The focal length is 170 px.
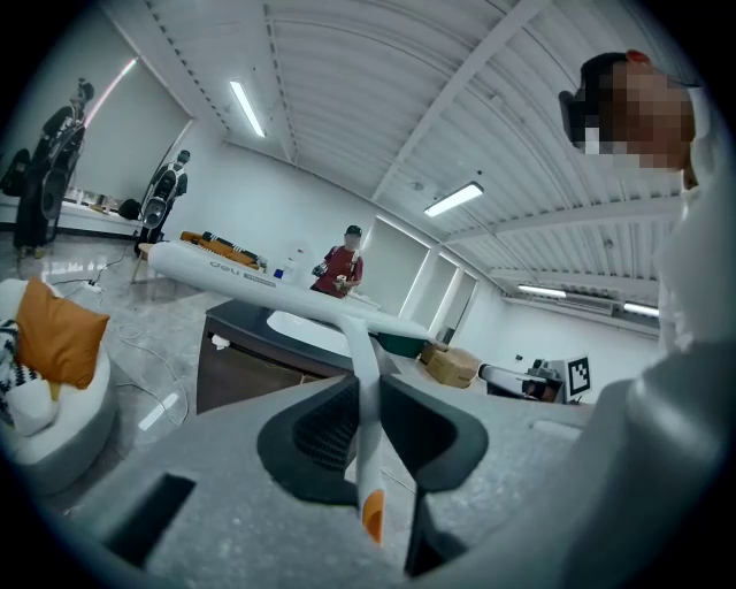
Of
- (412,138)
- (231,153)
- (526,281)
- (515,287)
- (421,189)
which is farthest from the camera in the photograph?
(515,287)

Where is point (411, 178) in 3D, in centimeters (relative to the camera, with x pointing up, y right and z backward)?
(181.5, 68.6, -247.3)

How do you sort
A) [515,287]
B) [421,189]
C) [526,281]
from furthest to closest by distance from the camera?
[515,287] > [526,281] > [421,189]

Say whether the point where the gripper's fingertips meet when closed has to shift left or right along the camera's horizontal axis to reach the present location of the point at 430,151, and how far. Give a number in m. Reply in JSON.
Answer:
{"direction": "right", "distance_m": 0.766}

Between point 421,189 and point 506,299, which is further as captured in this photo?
point 506,299

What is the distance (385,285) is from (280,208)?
286.4 centimetres

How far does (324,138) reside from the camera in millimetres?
2215

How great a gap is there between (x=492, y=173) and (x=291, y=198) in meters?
3.523

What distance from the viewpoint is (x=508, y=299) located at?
4609 millimetres

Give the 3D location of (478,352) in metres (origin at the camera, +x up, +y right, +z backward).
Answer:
(-1.967, 3.550, -4.878)

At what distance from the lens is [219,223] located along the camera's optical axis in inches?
114.24

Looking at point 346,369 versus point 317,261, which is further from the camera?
point 317,261

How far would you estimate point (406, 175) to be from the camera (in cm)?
243.8

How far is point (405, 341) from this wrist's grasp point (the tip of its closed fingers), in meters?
3.638

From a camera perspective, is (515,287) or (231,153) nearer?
(231,153)

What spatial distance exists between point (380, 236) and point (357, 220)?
0.630m

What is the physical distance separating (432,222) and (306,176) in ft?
9.619

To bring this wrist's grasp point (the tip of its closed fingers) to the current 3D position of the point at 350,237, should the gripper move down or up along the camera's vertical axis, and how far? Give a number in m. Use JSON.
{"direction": "up", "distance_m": 0.647}

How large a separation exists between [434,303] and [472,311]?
4.278 feet

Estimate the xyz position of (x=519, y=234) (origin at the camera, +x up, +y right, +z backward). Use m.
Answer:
(0.973, 2.549, -2.321)

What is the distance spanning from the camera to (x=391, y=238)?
3899 millimetres

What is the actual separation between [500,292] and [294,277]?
5.940m

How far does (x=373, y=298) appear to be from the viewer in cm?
398.2

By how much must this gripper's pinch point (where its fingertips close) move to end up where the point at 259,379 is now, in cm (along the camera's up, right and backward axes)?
(-27.2, -41.3, -43.4)

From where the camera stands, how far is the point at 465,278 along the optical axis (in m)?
4.546

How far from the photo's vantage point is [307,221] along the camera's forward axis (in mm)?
3343

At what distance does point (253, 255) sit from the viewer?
3.131m
